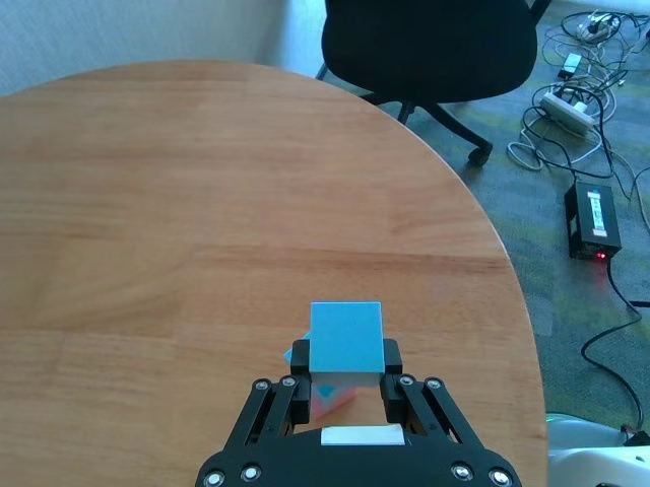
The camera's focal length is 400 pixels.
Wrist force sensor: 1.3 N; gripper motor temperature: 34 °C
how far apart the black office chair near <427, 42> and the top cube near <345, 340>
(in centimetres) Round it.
The segment joining the black office chair near <427, 42> and the top cube near <345, 340> has a length of 100 cm.
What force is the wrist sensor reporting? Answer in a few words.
1.3 N
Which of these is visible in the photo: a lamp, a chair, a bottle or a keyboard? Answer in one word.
Chair
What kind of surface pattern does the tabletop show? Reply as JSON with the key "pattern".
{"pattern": "wood grain"}
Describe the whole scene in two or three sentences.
A black gripper holds a blue block over a round wooden table, with a pinkish object partly visible beneath it. Beyond the table, a black office chair stands on the floor. Tangled cables and a black power box with a red light lie on the carpet to the right.
